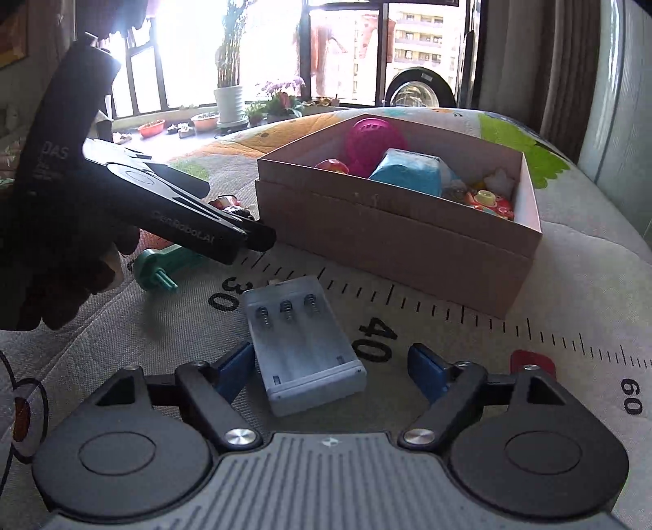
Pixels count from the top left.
[request] Is the doll located at (228, 202) less than 40cm away from where the picture was taken?
[reply] yes
[request] Camera-to-box located at (399, 241) range? (in centimetres)
[reply] I'd estimate 18.5cm.
[request] Guess how far point (565, 336) is from the lens. (in centimetres)
[reply] It's about 16.6cm away.
[request] The battery holder located at (302, 341) and the green toy located at (163, 267): which is further from the camera?
[reply] The green toy is further away.
